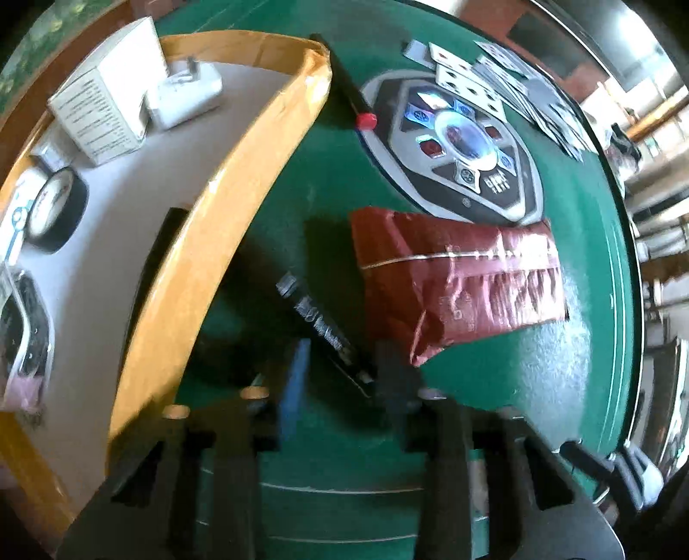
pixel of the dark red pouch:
(465,289)
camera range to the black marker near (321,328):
4.9 inches
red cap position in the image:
(367,121)
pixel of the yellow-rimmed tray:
(224,207)
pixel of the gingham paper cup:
gingham paper cup not visible
